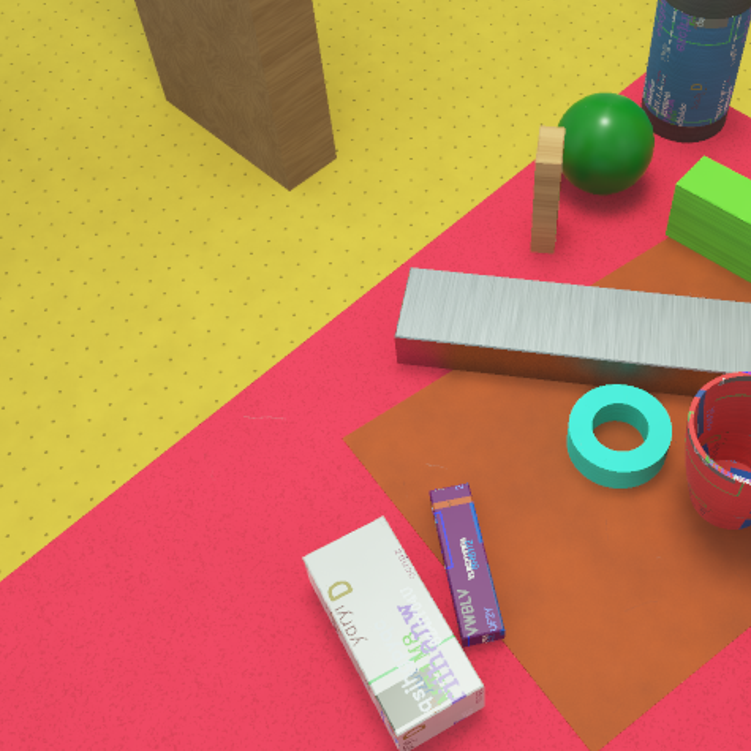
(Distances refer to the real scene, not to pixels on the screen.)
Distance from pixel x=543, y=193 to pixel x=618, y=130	2.8 in
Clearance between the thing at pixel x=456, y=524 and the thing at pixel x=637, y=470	2.4 in
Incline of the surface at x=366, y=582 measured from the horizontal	0 degrees
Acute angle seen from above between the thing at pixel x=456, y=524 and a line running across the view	81 degrees
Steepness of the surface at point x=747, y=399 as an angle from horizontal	83 degrees
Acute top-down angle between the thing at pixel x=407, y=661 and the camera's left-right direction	63 degrees
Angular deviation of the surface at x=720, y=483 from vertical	5 degrees
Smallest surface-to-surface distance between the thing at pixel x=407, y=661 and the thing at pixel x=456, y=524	0.2 in
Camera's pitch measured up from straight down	35 degrees
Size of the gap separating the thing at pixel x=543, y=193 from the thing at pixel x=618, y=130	0.6 in
